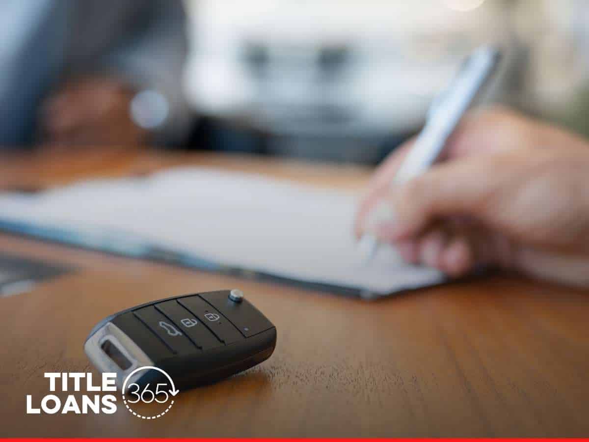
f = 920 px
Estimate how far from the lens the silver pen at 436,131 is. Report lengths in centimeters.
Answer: Close to 49.7 cm.
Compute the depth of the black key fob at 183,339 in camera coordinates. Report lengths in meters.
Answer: Depth: 0.311 m.
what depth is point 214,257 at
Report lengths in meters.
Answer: The depth is 0.443 m.
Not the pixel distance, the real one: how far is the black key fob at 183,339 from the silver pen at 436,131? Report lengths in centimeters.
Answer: Approximately 23.6 cm.
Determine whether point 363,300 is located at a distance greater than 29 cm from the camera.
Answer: Yes.
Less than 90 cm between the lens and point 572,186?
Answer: Yes.
